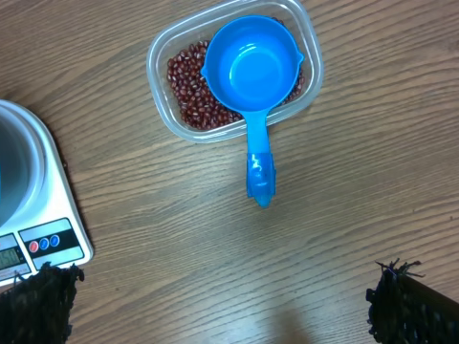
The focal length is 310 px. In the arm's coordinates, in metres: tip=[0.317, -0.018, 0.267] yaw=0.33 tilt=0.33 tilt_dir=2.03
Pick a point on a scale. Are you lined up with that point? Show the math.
Scale: at (40, 237)
Spot straight below the gripper: (239, 177)
Error right in the image ≈ -0.240 m
Error up in the image ≈ -0.073 m
Image right, in the arm's axes = (cos(yaw), sin(yaw)) = (cos(0.33), sin(0.33)) = (0.946, 0.324)
Image up, in the arm's axes = (-sin(yaw), cos(yaw)) = (-0.324, 0.946)
Move = error right · image right + error up · image up = -0.240 · (0.946, 0.324) + (-0.073) · (-0.324, 0.946) = (-0.203, -0.147) m
Goal = tip + move = (0.317, -0.018) + (-0.203, -0.147) = (0.114, -0.165) m
Length of the move = √((-0.203)² + (-0.147)²) = 0.251 m
Lined up (within 0.02 m)? 0.251 ≥ 0.02, so no
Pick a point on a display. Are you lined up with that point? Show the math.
Display: at (2, 259)
Spot straight below the gripper: (239, 177)
Error right in the image ≈ -0.292 m
Error up in the image ≈ -0.104 m
Image right, in the arm's axes = (cos(yaw), sin(yaw)) = (cos(0.33), sin(0.33)) = (0.946, 0.324)
Image up, in the arm's axes = (-sin(yaw), cos(yaw)) = (-0.324, 0.946)
Move = error right · image right + error up · image up = -0.292 · (0.946, 0.324) + (-0.104) · (-0.324, 0.946) = (-0.243, -0.193) m
Goal = tip + move = (0.317, -0.018) + (-0.243, -0.193) = (0.074, -0.211) m
Length of the move = √((-0.243)² + (-0.193)²) = 0.310 m
Lined up (within 0.02 m)? 0.310 ≥ 0.02, so no
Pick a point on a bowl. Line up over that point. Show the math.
Bowl: at (195, 29)
Spot straight below the gripper: (239, 177)
Error right in the image ≈ -0.042 m
Error up in the image ≈ 0.150 m
Image right, in the arm's axes = (cos(yaw), sin(yaw)) = (cos(0.33), sin(0.33)) = (0.946, 0.324)
Image up, in the arm's axes = (-sin(yaw), cos(yaw)) = (-0.324, 0.946)
Move = error right · image right + error up · image up = -0.042 · (0.946, 0.324) + 0.150 · (-0.324, 0.946) = (-0.088, 0.128) m
Goal = tip + move = (0.317, -0.018) + (-0.088, 0.128) = (0.229, 0.110) m
Length of the move = √((-0.088)² + 0.128²) = 0.155 m
Lined up already (within 0.02 m)? 0.155 ≥ 0.02, so no
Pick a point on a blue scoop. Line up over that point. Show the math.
Blue scoop: at (254, 56)
Spot straight below the gripper: (239, 177)
Error right in the image ≈ 0.016 m
Error up in the image ≈ 0.130 m
Image right, in the arm's axes = (cos(yaw), sin(yaw)) = (cos(0.33), sin(0.33)) = (0.946, 0.324)
Image up, in the arm's axes = (-sin(yaw), cos(yaw)) = (-0.324, 0.946)
Move = error right · image right + error up · image up = 0.016 · (0.946, 0.324) + 0.130 · (-0.324, 0.946) = (-0.027, 0.128) m
Goal = tip + move = (0.317, -0.018) + (-0.027, 0.128) = (0.290, 0.110) m
Length of the move = √((-0.027)² + 0.128²) = 0.131 m
Lined up already (within 0.02 m)? 0.131 ≥ 0.02, so no
